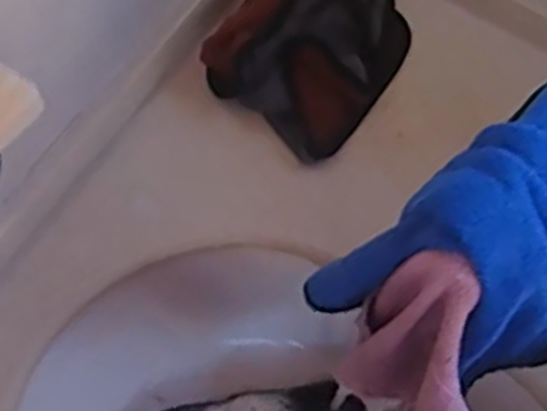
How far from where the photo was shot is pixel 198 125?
0.638m

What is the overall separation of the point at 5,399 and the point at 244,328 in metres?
0.200

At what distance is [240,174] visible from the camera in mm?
629

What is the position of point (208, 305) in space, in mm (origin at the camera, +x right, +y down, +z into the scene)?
(-52, 80, 672)

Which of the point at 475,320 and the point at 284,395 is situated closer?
the point at 475,320

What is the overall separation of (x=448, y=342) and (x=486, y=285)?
3.7cm

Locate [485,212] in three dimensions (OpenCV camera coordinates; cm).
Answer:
(8.0, 0.2, 31.4)

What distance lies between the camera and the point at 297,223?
0.628 meters

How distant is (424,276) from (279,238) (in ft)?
0.990

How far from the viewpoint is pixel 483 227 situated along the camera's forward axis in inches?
12.24

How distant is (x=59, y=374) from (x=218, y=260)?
142 mm

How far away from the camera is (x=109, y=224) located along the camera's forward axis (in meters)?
0.618

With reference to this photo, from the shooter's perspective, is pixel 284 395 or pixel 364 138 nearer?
pixel 364 138

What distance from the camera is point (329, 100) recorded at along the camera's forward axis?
0.624 m

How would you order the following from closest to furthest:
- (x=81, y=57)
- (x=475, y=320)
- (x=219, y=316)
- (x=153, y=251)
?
(x=475, y=320), (x=81, y=57), (x=153, y=251), (x=219, y=316)

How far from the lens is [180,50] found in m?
0.656

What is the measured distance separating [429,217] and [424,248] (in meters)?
0.013

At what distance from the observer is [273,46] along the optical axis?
24.75 inches

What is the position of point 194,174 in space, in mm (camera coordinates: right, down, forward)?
(-60, -24, 630)

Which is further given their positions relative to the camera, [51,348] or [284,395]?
[284,395]

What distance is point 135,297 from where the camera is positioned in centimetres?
63.2

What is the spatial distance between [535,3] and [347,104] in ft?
0.568

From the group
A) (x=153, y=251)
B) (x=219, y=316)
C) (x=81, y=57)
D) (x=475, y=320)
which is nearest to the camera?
(x=475, y=320)
